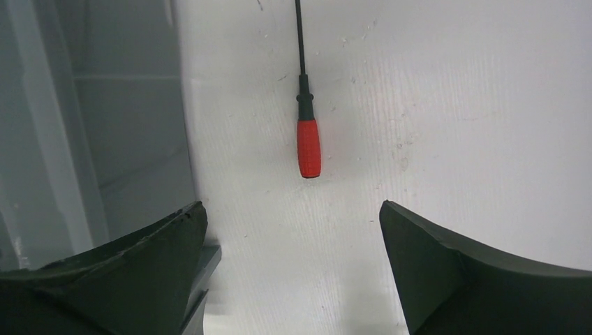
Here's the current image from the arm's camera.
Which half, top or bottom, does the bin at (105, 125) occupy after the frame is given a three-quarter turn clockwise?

bottom

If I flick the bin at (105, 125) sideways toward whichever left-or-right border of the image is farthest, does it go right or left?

right

